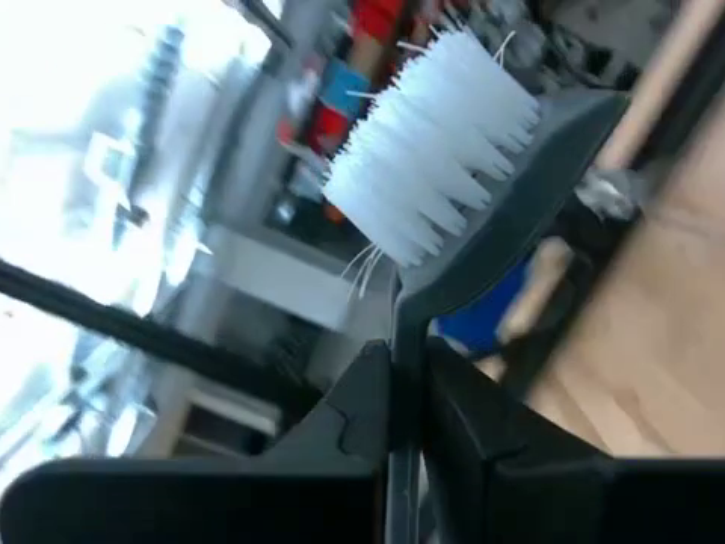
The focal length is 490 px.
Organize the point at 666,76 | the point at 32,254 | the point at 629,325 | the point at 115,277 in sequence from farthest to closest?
the point at 115,277
the point at 32,254
the point at 666,76
the point at 629,325

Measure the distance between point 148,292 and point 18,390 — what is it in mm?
1304

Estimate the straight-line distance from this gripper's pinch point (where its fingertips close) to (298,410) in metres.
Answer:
0.574

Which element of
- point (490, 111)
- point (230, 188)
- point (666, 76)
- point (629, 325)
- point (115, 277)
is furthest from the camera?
point (230, 188)

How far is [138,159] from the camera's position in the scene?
13.331ft

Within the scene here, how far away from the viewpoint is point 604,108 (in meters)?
0.086

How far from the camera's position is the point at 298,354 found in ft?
17.172

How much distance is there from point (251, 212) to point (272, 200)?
24.6 centimetres

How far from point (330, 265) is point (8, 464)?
319.8cm

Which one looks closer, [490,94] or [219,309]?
[490,94]

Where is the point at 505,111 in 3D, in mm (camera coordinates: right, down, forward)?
(25, -29, 87)

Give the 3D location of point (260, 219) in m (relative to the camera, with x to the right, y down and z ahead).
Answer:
(-1.019, -0.518, 4.845)

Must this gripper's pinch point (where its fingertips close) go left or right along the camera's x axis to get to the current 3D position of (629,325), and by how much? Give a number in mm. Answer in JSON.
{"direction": "right", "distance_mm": 278}

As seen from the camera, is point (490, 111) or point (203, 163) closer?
point (490, 111)

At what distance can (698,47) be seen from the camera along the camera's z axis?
0.586 metres

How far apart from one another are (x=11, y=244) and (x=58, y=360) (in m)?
1.065

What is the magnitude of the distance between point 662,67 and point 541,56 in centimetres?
146.9

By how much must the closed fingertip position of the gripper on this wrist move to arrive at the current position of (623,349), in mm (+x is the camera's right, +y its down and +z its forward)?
(268, 63, 412)

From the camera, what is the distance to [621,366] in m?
0.514

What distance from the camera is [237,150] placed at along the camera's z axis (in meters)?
4.719

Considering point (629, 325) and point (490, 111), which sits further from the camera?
point (629, 325)

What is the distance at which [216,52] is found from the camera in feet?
14.068

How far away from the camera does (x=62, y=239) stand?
3.669m

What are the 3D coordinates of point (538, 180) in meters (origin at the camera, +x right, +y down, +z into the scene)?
(0.030, -0.016, 0.084)

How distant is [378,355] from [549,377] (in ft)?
1.953

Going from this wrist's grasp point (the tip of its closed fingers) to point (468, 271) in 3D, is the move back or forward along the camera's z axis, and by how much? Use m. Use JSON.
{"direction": "back", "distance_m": 0.023}

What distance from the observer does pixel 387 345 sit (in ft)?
0.332
